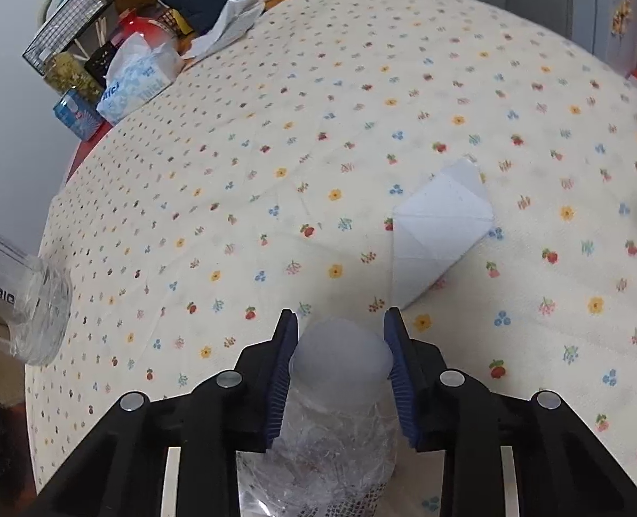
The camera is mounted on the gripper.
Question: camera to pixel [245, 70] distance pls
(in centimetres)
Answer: 32.6 centimetres

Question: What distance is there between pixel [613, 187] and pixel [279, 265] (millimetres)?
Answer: 191 millimetres

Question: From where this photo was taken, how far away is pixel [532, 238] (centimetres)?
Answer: 12.9 centimetres

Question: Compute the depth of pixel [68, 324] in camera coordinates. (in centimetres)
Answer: 26.2 centimetres

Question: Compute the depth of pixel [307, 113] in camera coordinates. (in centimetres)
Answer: 23.3 centimetres

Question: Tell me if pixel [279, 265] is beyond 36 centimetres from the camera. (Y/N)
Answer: N

